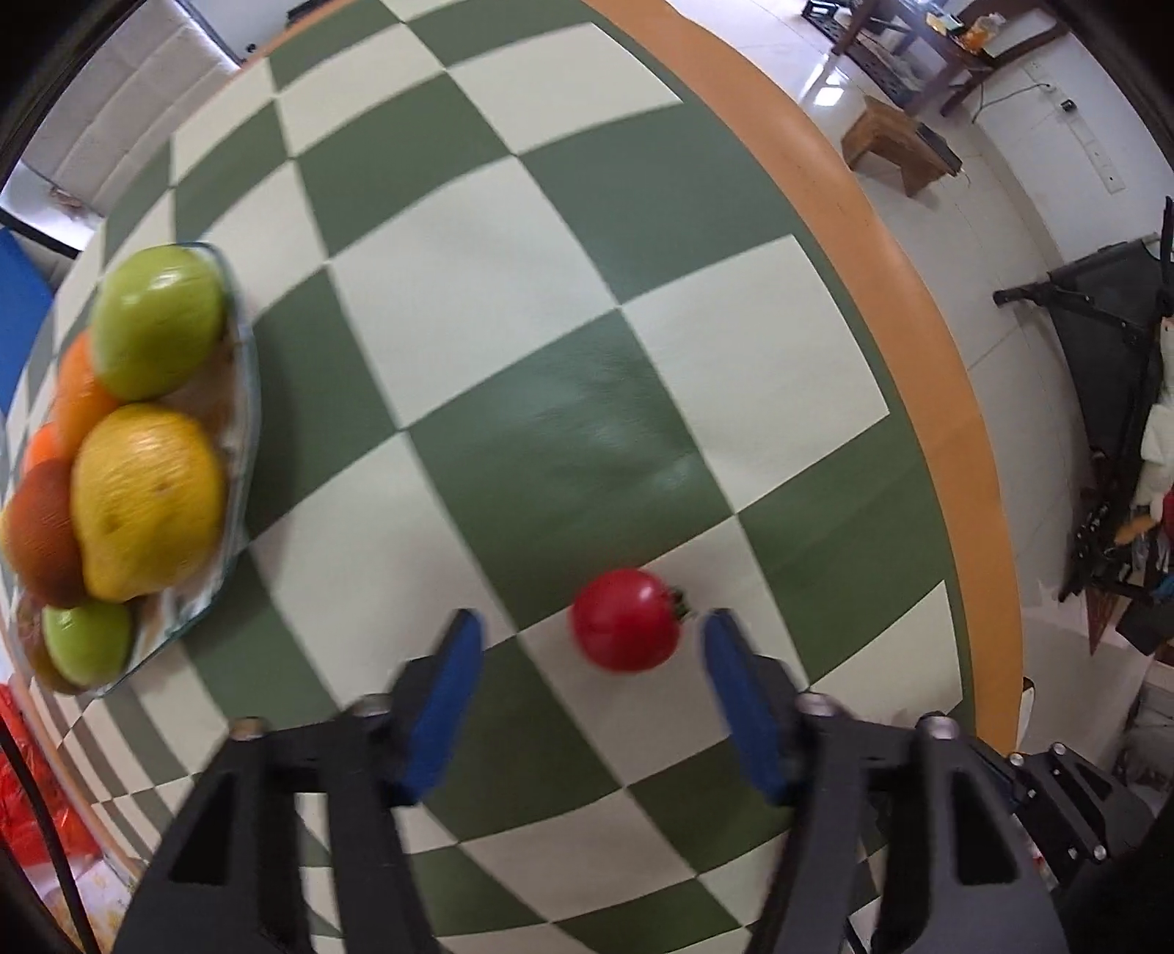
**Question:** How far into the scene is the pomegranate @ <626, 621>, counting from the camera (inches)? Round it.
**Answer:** 5 in

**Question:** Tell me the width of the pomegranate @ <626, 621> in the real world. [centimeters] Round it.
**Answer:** 3 cm

